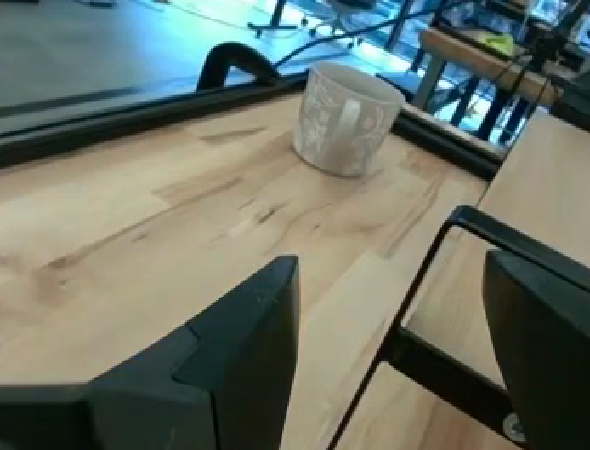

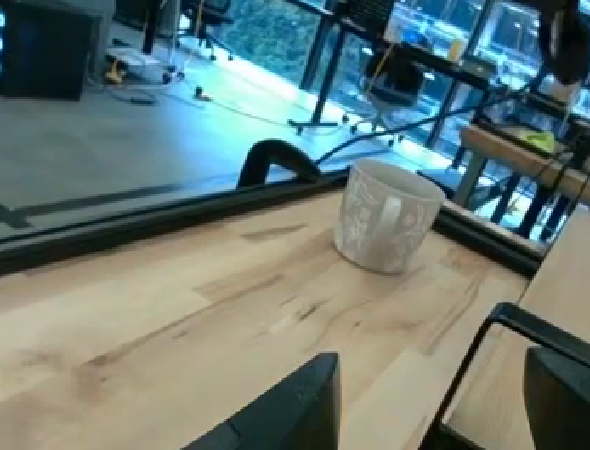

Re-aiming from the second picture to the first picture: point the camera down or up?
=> down
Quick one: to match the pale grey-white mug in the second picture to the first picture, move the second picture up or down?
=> up
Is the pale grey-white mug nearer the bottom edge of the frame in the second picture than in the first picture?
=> yes
